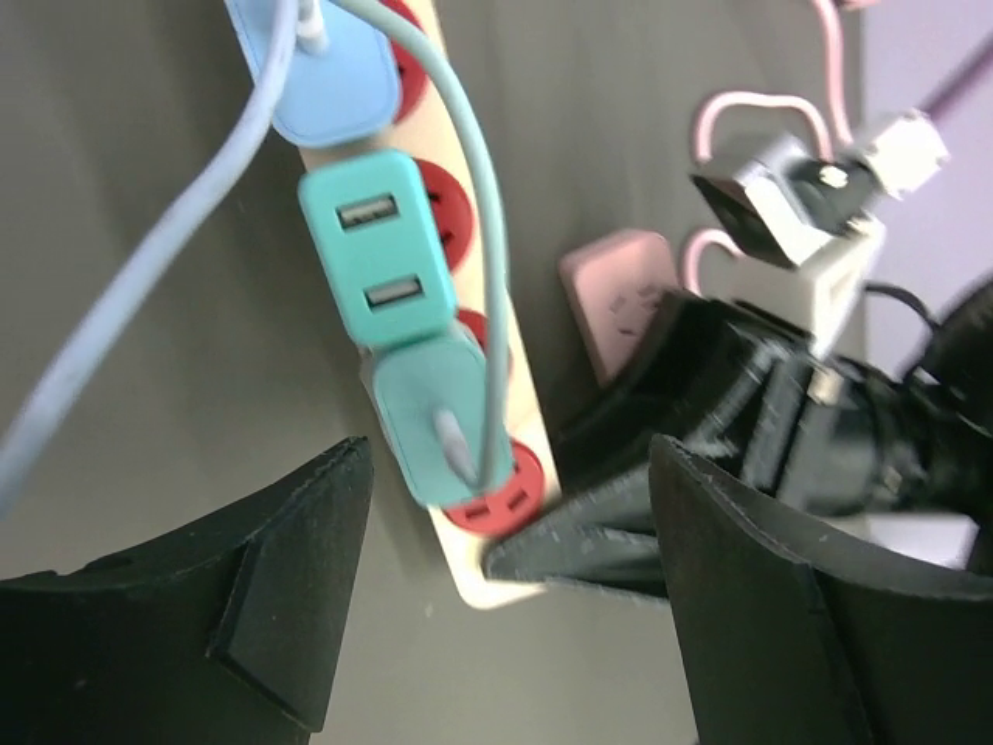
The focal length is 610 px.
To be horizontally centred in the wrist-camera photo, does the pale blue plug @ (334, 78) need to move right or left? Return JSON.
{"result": "right"}

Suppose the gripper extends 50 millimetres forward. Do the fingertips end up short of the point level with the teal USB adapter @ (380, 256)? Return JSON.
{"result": false}

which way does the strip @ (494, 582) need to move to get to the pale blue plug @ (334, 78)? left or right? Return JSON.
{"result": "left"}

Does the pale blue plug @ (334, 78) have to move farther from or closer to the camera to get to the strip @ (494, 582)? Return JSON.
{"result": "farther"}

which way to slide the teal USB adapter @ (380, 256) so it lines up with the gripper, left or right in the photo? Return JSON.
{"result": "right"}

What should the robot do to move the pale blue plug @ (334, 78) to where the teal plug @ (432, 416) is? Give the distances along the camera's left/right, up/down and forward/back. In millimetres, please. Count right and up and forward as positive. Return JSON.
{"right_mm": 16, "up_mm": -69, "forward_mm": 31}

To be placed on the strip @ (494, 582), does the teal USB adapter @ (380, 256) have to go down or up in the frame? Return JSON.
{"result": "down"}

